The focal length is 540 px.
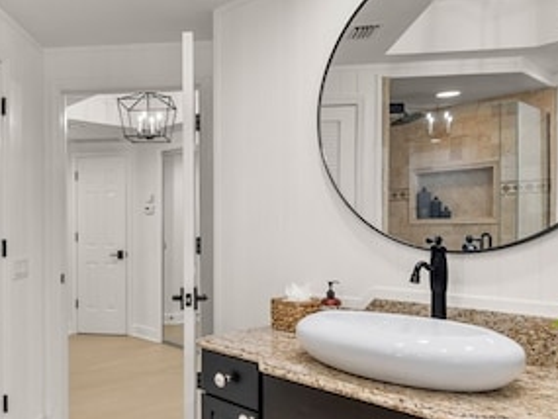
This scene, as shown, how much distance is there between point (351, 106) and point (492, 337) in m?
1.08

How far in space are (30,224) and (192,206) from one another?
130cm

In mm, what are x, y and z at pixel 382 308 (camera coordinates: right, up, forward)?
(358, -371, 2122)

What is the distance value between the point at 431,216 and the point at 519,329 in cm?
45

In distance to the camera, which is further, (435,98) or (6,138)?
(6,138)

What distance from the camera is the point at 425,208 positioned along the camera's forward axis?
6.74 ft

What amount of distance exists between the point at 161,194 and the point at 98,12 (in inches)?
145

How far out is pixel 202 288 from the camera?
3.52m

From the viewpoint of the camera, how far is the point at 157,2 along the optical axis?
272 centimetres

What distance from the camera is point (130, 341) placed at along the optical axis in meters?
5.88

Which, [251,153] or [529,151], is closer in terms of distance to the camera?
[529,151]

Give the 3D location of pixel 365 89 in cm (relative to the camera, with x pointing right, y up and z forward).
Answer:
(30, 45, 222)

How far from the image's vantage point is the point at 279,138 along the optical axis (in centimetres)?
252

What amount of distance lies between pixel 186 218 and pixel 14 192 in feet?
3.83

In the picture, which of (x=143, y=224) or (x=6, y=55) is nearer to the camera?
(x=6, y=55)

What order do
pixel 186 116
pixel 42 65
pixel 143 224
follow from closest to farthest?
pixel 186 116
pixel 42 65
pixel 143 224

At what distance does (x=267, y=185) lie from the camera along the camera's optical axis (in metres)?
2.54

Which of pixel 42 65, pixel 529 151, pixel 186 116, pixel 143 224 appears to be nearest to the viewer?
pixel 529 151

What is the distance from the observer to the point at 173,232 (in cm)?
646

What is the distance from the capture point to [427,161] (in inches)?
81.0

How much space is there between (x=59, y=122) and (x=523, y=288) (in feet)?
8.82

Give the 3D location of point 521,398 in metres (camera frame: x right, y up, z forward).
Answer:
(0.56, -0.46, 1.44)

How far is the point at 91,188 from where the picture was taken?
6.43 metres
